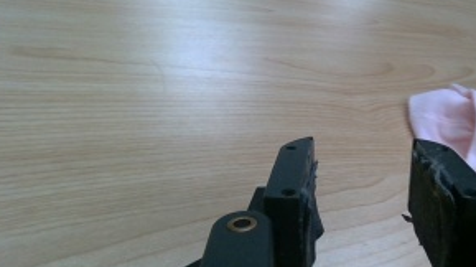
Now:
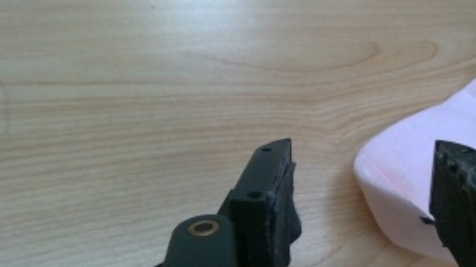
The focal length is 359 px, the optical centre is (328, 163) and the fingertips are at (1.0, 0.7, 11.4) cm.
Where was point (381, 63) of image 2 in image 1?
[395, 75]
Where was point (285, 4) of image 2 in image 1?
[324, 34]
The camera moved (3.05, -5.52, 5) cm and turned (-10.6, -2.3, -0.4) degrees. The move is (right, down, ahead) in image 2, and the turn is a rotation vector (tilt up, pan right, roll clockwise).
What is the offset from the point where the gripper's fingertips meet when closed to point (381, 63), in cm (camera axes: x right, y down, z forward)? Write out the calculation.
Match in image 1: (395, 75)
Lens distortion: small
Corrected for the turn = (395, 75) rotated by (10.6, 2.3, 0.4) degrees = (416, 0)
Disparity in y = 0 − 63 = -63 px
Pixels from centre = 0 − 163 = -163 px
Depth = (focal length × move down − pixels from centre × move ahead) ÷ disparity = (359 × (-5.52) − (-163) × 5) ÷ (-63) = (-1981.68 − (-815)) ÷ (-63) = -1166.68 ÷ (-63) = 18.5 cm
Right of the camera = (x − centre x) × depth ÷ focal length = (381 − 328) × 18.5 ÷ 359 = 2.7 cm
Down from the camera = (y − centre y) × depth ÷ focal length = (63 − 163) × 18.5 ÷ 359 = -5.2 cm
Offset = (right, down, depth) − fingertips = (2.7, -5.2, 18.5) − (1.0, 0.7, 11.4) = (1.7, -5.9, 7.1) cm
Between the fingers? no
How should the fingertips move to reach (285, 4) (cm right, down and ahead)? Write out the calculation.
Match in image 1: (324, 34)
Lens distortion: small
Corrected for the turn = (324, 34) rotated by (10.6, 2.3, 0.4) degrees = (340, -47)
Disparity in x = 340 − 285 = 55 px
Pixels from centre = 340 − 328 = 12 px
Depth = (focal length × move right − pixels from centre × move ahead) ÷ disparity = (359 × 3.05 − 12 × 5) ÷ 55 = (1094.95 − 60) ÷ 55 = 1034.95 ÷ 55 = 18.8 cm
Right of the camera = (x − centre x) × depth ÷ focal length = (285 − 328) × 18.8 ÷ 359 = -2.3 cm
Down from the camera = (y − centre y) × depth ÷ focal length = (4 − 163) × 18.8 ÷ 359 = -8.3 cm
Offset = (right, down, depth) − fingertips = (-2.3, -8.3, 18.8) − (1.0, 0.7, 11.4) = (-3.3, -9.0, 7.4) cm
Between the fingers? no
